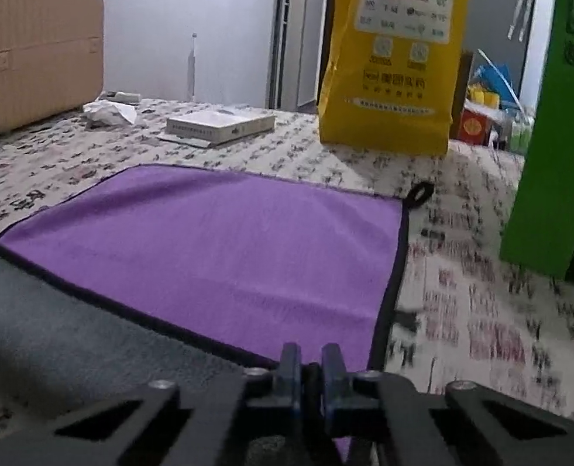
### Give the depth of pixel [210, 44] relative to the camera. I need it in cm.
about 276.8cm

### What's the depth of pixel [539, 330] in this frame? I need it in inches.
about 9.2in

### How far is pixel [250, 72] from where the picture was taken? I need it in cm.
about 322.3cm

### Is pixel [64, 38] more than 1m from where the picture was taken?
nope

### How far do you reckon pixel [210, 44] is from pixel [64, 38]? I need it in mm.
about 2354mm

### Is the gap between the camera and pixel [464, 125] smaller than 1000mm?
nope

